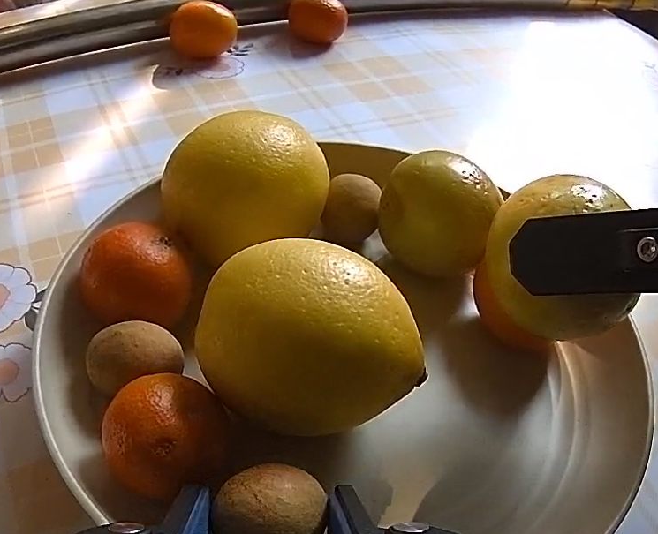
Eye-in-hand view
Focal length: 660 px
Along the camera's viewing axis, pixel column 574, row 154 is 0.34 meters out.
The depth of pixel column 491, row 5 is 0.49 meters.
Of the pair pixel column 648, row 103 and pixel column 220, row 273, the one farther out is pixel column 648, row 103.
In the real scene, pixel column 444, row 432 and pixel column 574, row 154 are separated by 0.21 meters, point to point.
